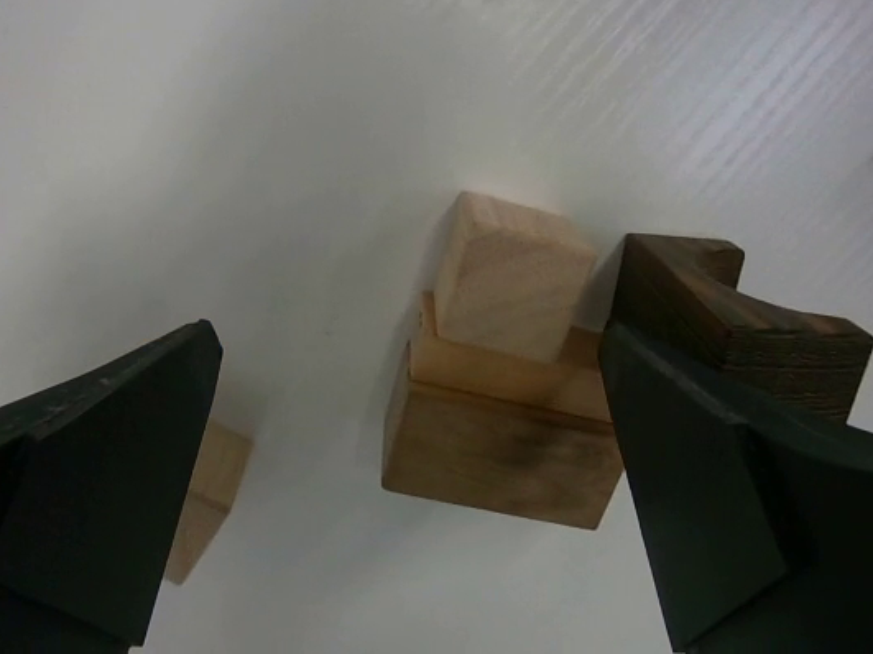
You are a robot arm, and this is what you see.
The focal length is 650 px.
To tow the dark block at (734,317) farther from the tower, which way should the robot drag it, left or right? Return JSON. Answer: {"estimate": "right"}
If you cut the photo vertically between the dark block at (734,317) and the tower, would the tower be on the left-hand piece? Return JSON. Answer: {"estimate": "yes"}
